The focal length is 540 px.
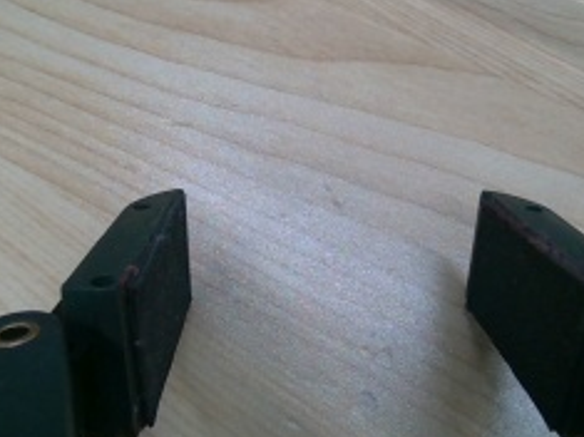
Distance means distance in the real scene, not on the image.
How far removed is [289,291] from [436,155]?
4.9 centimetres

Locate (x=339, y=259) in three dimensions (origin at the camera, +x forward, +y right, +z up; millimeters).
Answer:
(118, 10, -9)

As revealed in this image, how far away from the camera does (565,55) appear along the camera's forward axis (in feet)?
0.47

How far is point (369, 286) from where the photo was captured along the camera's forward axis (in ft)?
0.38

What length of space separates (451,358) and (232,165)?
65 mm

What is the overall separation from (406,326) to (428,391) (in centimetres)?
1.3

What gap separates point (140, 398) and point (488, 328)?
0.205ft

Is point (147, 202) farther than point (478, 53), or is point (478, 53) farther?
point (478, 53)

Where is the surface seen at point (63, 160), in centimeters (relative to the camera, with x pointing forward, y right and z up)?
(13.0, -5.5, 1.4)

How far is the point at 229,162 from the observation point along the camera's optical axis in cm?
12.9

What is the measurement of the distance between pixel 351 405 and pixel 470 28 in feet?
0.34

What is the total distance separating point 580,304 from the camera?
6.9 centimetres

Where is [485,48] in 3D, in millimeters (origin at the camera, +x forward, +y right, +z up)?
(144, 52, 46)

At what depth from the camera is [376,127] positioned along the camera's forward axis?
0.438ft

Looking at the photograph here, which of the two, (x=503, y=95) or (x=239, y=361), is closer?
(x=239, y=361)

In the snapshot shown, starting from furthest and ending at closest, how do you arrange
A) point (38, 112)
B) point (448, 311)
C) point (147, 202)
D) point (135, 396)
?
point (38, 112)
point (448, 311)
point (147, 202)
point (135, 396)

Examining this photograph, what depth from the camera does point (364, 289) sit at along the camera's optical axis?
0.376 ft

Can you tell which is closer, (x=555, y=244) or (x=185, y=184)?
(x=555, y=244)

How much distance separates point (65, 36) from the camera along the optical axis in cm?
14.8

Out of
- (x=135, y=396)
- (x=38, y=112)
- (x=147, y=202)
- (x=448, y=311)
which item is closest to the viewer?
(x=135, y=396)

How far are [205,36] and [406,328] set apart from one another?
3.71 inches

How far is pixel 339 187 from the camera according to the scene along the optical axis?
12.6cm

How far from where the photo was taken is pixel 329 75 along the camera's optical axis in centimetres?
14.1
